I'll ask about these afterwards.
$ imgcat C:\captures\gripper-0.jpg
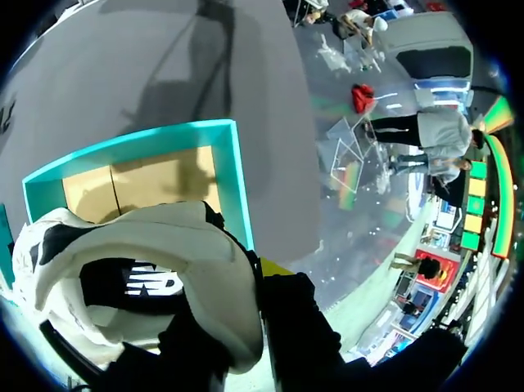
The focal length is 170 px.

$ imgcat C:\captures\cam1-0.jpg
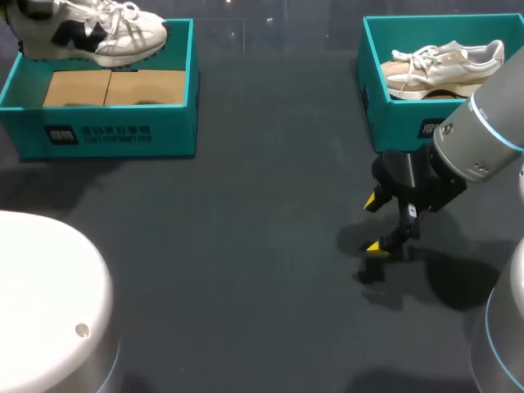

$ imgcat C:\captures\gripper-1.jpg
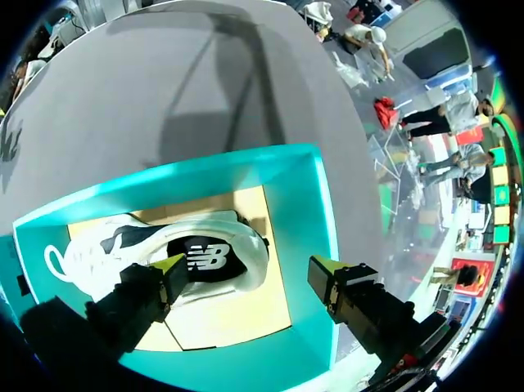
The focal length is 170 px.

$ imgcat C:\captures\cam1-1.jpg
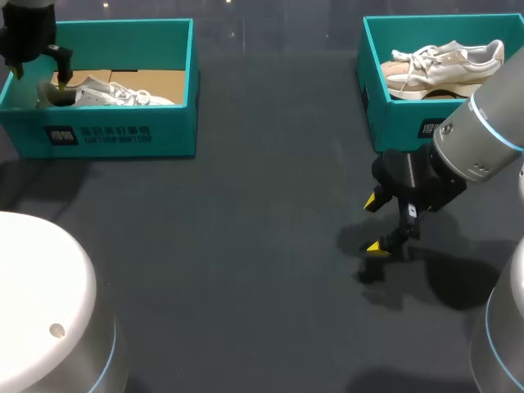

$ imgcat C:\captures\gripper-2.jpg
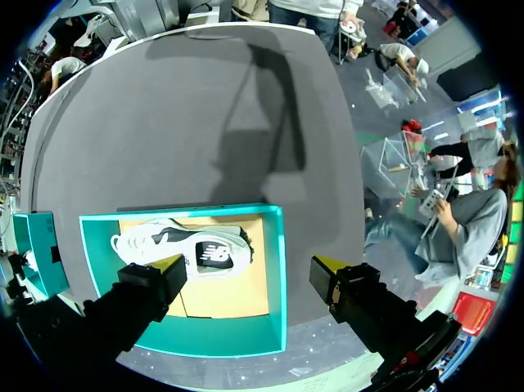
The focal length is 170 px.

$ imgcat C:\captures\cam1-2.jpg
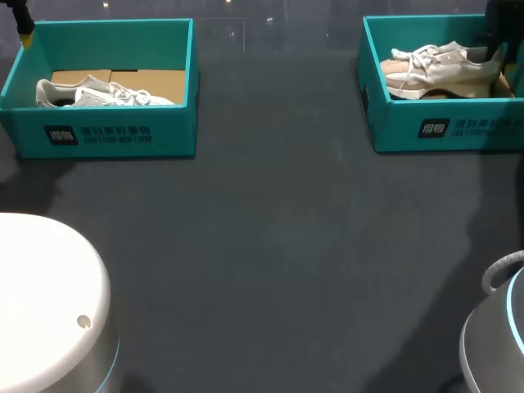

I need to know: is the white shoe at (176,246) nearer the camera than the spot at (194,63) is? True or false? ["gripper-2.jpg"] true
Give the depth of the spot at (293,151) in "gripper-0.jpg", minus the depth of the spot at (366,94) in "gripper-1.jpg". -1070mm
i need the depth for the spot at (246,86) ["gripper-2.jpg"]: 378mm
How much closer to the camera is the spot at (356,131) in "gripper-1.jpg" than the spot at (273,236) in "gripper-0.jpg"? 102mm
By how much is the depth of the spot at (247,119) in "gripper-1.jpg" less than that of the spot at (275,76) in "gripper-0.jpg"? 105mm
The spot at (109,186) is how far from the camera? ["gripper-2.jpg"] 329mm
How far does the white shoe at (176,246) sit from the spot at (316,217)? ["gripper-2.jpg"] 308mm
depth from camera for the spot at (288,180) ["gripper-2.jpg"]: 385mm
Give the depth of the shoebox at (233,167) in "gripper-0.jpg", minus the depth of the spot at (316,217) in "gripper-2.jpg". -163mm
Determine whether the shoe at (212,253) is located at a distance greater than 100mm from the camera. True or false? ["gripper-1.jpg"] true
